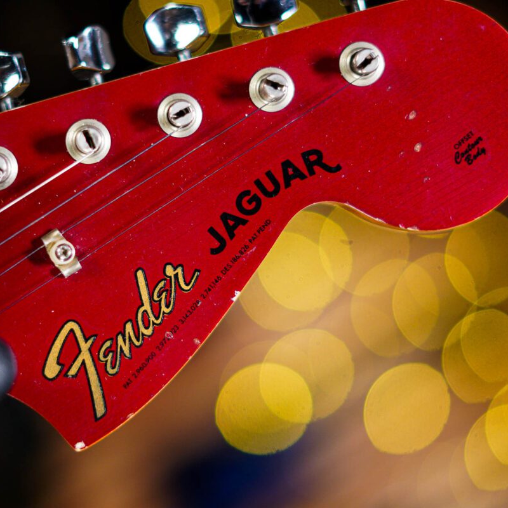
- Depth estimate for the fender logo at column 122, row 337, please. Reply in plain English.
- Relative to the camera, the fender logo at column 122, row 337 sits at a depth of 8.1 inches.
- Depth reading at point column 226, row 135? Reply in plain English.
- Looking through the camera, point column 226, row 135 is about 8.1 inches away.
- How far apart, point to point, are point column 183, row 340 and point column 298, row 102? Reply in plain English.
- Point column 183, row 340 and point column 298, row 102 sit about 2.8 inches from each other.
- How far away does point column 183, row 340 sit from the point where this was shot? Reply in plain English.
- In camera coordinates, point column 183, row 340 has a depth of 8.2 inches.
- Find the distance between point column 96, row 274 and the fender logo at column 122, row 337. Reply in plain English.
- The distance from point column 96, row 274 to the fender logo at column 122, row 337 is 0.7 inches.
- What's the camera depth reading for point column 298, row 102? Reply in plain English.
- From the viewpoint of this photo, point column 298, row 102 is 8.2 inches away.
